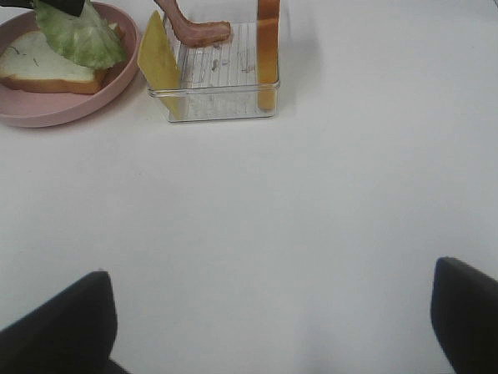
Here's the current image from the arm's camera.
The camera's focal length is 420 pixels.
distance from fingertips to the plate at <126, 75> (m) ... 0.408
